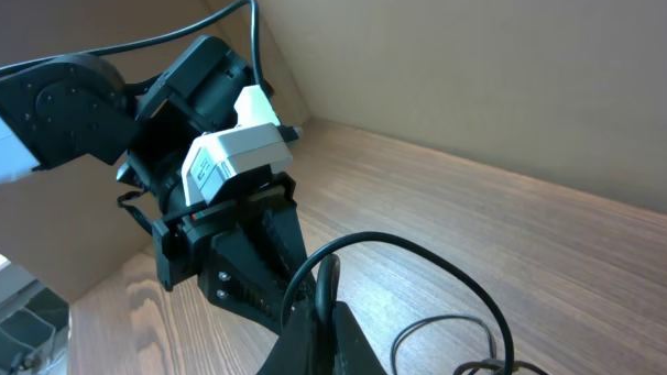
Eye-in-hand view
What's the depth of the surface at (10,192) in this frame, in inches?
Somewhere near 27.4 in.

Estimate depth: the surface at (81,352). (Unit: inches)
Close to 27.0 in.

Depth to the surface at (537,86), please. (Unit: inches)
Looks like 18.1 in.

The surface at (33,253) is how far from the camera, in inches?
Around 29.6 in.

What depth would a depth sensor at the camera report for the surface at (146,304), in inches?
Around 28.0 in.

